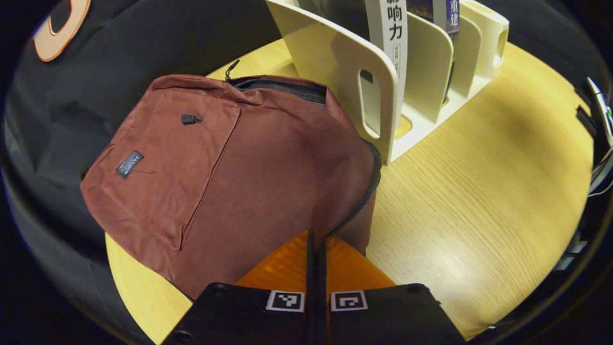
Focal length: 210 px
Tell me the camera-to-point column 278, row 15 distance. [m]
0.174
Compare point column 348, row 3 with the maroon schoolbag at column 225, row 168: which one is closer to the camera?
point column 348, row 3
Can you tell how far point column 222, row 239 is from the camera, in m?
0.179
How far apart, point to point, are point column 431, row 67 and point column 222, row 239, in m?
0.279
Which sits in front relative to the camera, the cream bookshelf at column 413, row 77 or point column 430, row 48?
point column 430, row 48
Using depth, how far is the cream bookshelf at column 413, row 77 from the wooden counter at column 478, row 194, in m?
0.172
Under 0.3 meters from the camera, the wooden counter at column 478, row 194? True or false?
true
